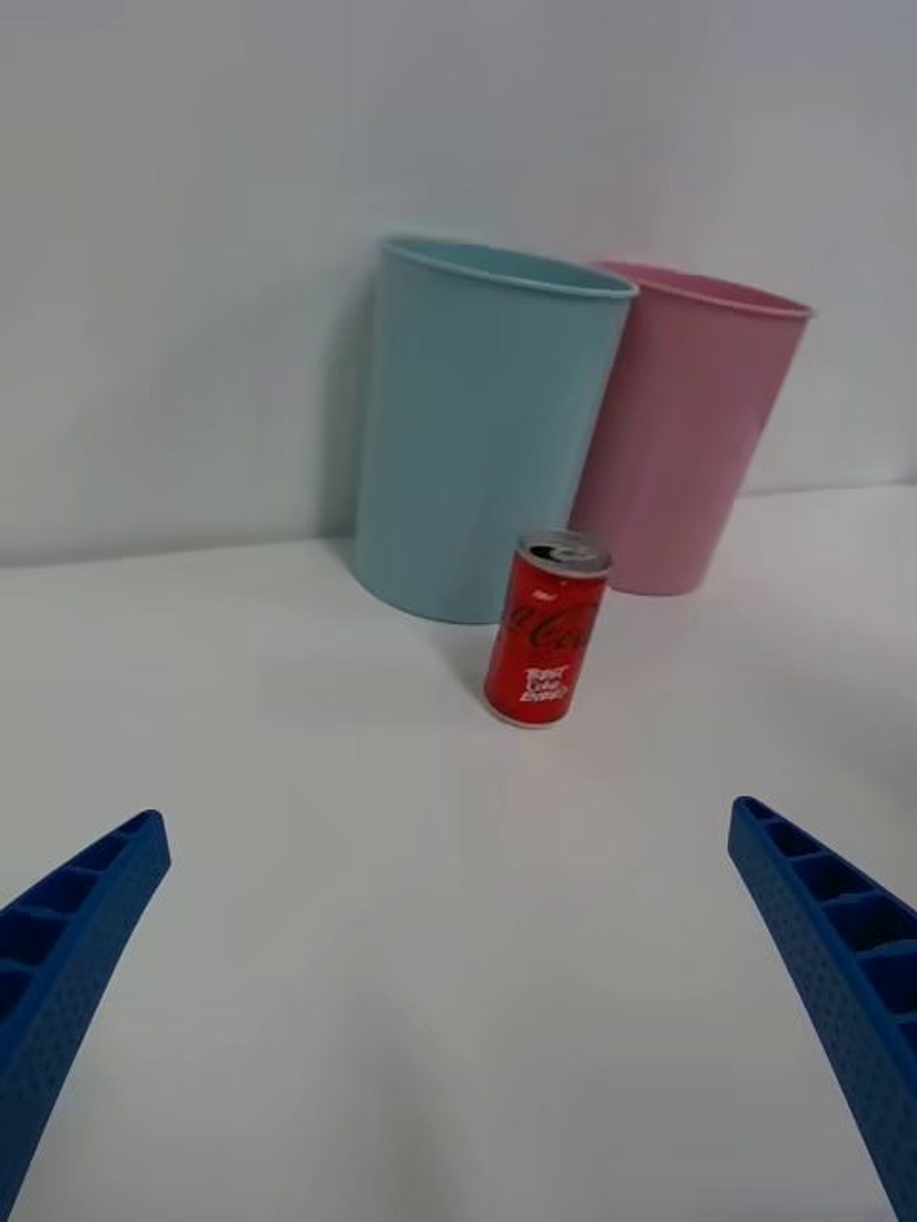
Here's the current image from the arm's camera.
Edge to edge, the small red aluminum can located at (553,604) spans 1.9 inches.
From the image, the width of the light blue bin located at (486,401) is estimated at 5.7 inches.
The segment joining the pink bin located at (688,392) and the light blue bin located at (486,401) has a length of 6.5 inches.
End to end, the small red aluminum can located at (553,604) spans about 4.4 inches.
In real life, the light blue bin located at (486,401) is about 10.5 inches long.
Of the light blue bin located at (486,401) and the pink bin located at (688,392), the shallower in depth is the light blue bin.
